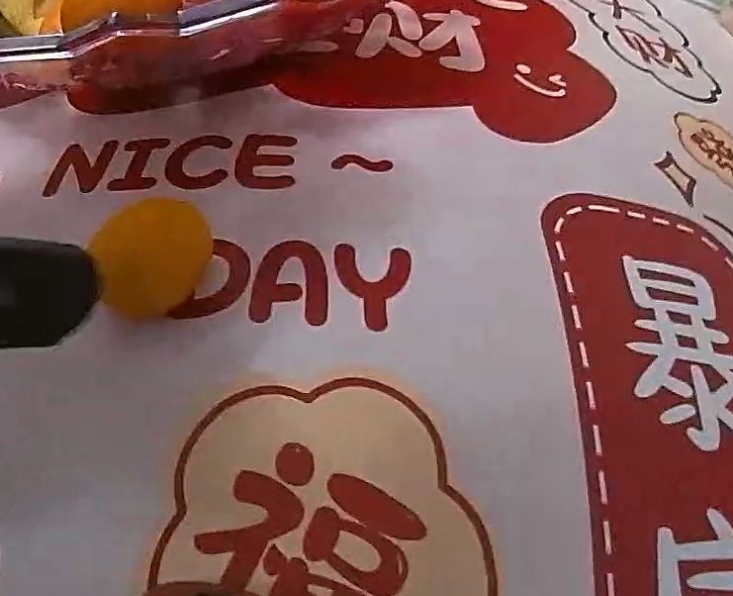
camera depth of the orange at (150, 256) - 15cm
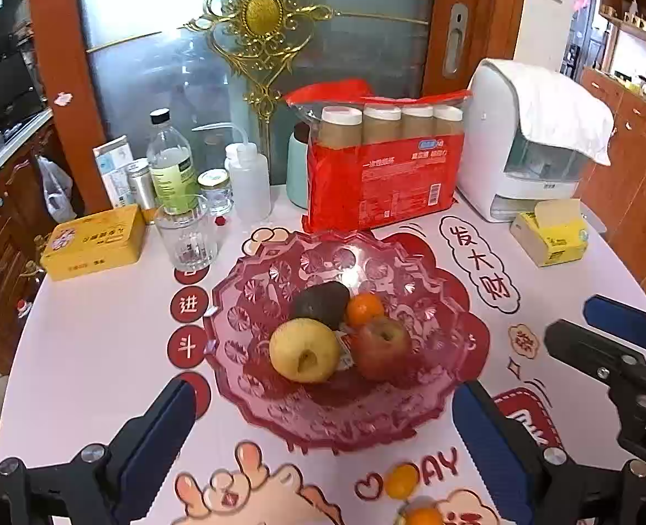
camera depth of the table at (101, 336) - 38cm
